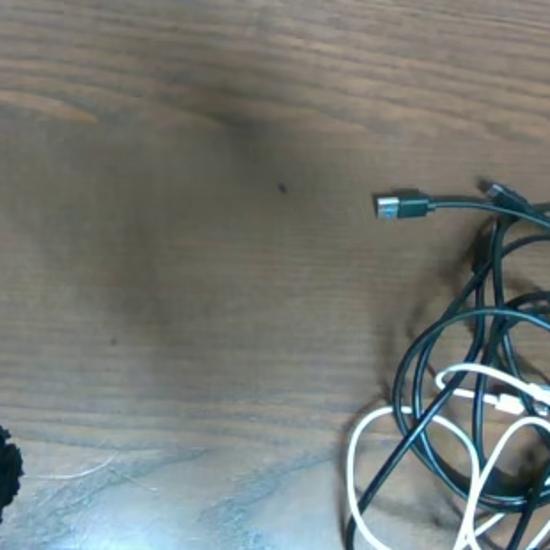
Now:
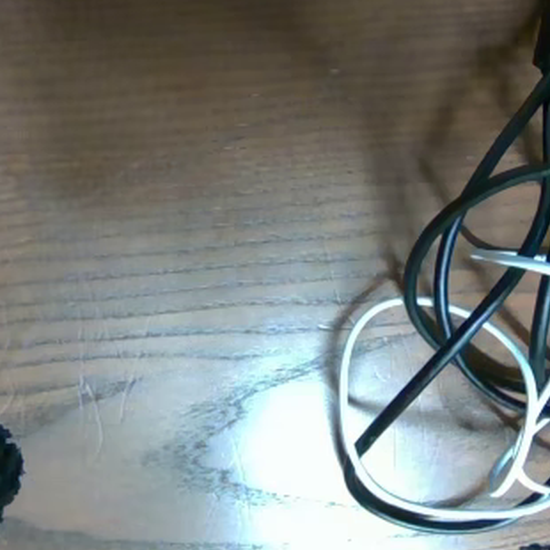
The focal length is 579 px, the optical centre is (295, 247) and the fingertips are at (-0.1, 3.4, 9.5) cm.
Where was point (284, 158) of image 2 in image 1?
[320, 311]
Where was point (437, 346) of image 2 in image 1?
[410, 432]
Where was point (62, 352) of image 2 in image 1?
[160, 422]
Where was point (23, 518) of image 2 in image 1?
out of view
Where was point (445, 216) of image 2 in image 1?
[418, 341]
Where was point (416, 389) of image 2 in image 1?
[395, 459]
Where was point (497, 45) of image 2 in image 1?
[451, 260]
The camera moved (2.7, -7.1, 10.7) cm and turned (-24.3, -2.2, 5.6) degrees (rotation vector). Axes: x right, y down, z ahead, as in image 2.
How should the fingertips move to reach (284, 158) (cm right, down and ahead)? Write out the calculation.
In image 1: (320, 311)
Lens distortion: small
With the camera's turn undone = (320, 311) rotated by (24.3, 2.2, -5.6) degrees = (338, 55)
Parallax in y = 55 - 158 = -103 px
Pixels from centre = 55 - 247 = -192 px
Depth = (focal length * move down - pixels from centre * move ahead) / parallax = (579 * (-7.1) - (-192) * 10.7) / (-103) = (-4110.9 - (-2054.4)) / (-103) = -2056.5 / (-103) = 20.0 cm
Right of the camera = (x - centre x) * depth / focal length = (284 - 295) * 20.0 / 579 = -0.4 cm
Down from the camera = (y - centre y) * depth / focal length = (158 - 247) * 20.0 / 579 = -3.1 cm
Offset = (right, down, depth) - fingertips = (-0.4, -3.1, 20.0) - (-0.1, 3.4, 9.5) = (-0.3, -6.5, 10.5) cm
Between the fingers? no
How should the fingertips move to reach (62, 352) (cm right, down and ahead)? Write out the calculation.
In image 1: (160, 422)
Lens distortion: small
With the camera's turn undone = (160, 422) rotated by (24.3, 2.2, -5.6) degrees = (193, 182)
Parallax in y = 182 - 352 = -170 px
Pixels from centre = 182 - 247 = -65 px
Depth = (focal length * move down - pixels from centre * move ahead) / parallax = (579 * (-7.1) - (-65) * 10.7) / (-170) = (-4110.9 - (-695.5)) / (-170) = -3415.4 / (-170) = 20.1 cm
Right of the camera = (x - centre x) * depth / focal length = (62 - 295) * 20.1 / 579 = -8.1 cm
Down from the camera = (y - centre y) * depth / focal length = (352 - 247) * 20.1 / 579 = 3.6 cm
Offset = (right, down, depth) - fingertips = (-8.1, 3.6, 20.1) - (-0.1, 3.4, 9.5) = (-8.0, 0.2, 10.6) cm
Between the fingers? no
